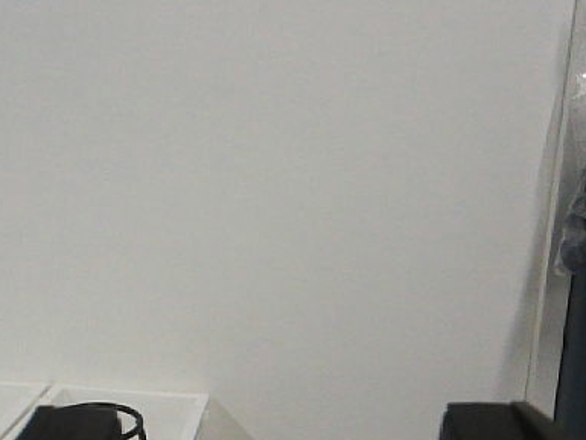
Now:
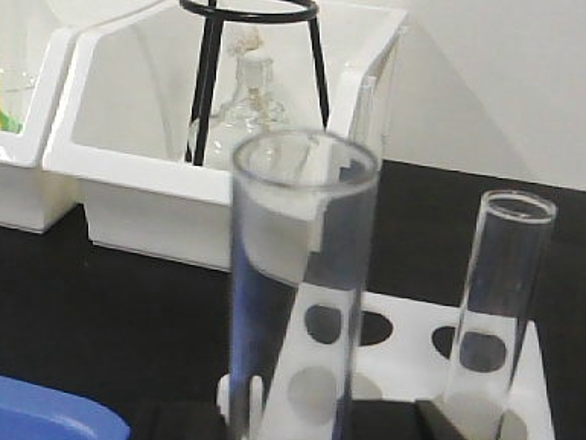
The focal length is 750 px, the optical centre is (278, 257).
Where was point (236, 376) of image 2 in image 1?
out of view
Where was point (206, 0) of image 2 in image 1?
hidden
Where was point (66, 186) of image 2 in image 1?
out of view
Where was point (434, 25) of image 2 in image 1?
[228, 403]
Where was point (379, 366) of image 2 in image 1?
out of view
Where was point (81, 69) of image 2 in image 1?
out of view
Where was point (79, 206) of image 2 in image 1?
out of view
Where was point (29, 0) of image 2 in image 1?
out of view
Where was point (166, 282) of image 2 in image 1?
out of view
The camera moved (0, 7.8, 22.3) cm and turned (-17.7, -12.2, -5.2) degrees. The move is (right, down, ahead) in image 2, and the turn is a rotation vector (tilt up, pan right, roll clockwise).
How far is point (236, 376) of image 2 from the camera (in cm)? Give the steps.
In image 1: out of view, so can't triangulate
Estimated depth ≈ 10.9 cm
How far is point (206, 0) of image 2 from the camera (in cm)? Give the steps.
In image 1: hidden, so can't triangulate
Estimated depth ≈ 46.5 cm
